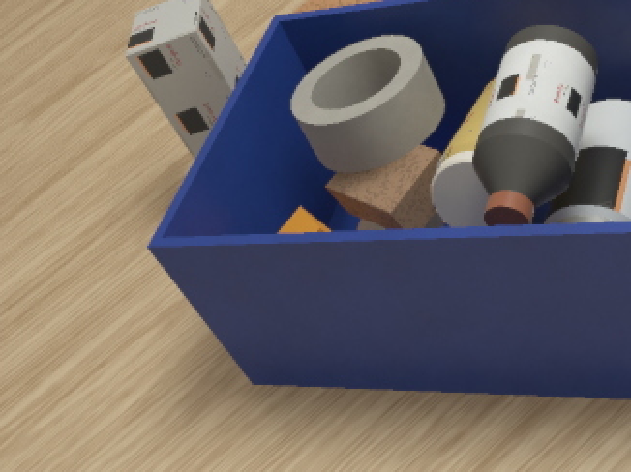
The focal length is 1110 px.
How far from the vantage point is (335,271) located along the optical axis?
0.747 meters

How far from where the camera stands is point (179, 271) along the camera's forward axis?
2.666 ft

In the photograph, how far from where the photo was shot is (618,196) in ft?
2.553

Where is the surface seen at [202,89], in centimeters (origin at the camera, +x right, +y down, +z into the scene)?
(-9.8, -12.7, 98.1)

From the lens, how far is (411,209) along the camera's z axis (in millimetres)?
829

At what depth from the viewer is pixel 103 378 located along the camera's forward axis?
39.01 inches

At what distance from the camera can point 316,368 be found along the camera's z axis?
0.855m

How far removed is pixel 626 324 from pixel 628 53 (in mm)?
254

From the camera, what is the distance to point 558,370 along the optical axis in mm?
749

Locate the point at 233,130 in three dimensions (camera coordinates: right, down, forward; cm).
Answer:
(-6.4, -8.3, 88.1)

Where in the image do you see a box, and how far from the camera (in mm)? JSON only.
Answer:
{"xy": [391, 190], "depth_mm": 831}

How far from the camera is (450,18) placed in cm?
87.7
